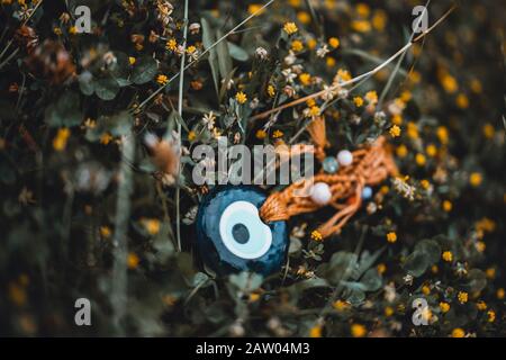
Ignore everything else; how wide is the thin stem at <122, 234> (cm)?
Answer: 0.5
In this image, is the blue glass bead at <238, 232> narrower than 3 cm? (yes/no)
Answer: no
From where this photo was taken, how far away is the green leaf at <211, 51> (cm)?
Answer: 37.4
